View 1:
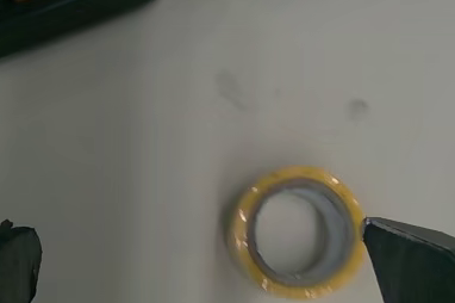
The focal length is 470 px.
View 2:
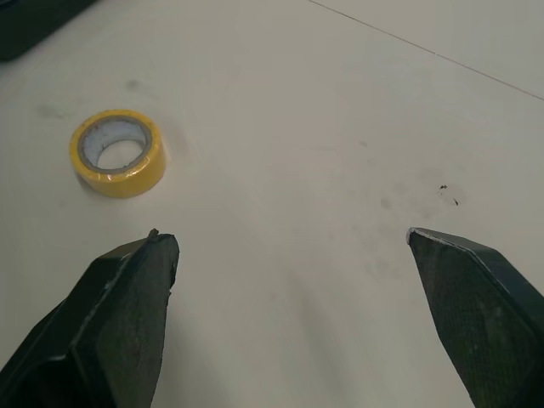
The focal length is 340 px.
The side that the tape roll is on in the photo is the left.
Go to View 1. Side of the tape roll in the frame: right.
